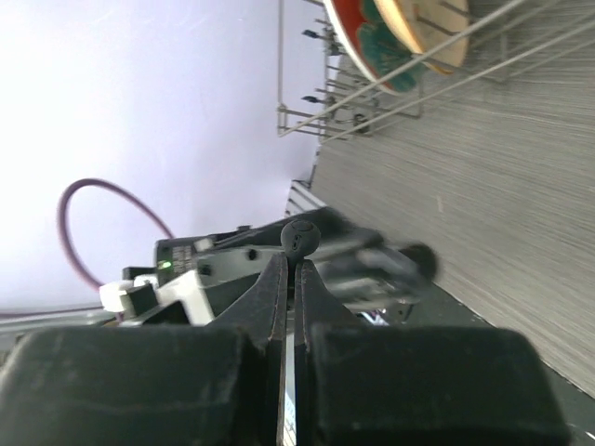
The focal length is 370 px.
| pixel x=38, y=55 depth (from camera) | 0.526 meters |
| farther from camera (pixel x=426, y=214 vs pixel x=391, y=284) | pixel x=426, y=214 |
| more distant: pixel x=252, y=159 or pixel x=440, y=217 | pixel x=252, y=159 |
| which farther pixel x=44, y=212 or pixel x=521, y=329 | pixel x=44, y=212 |
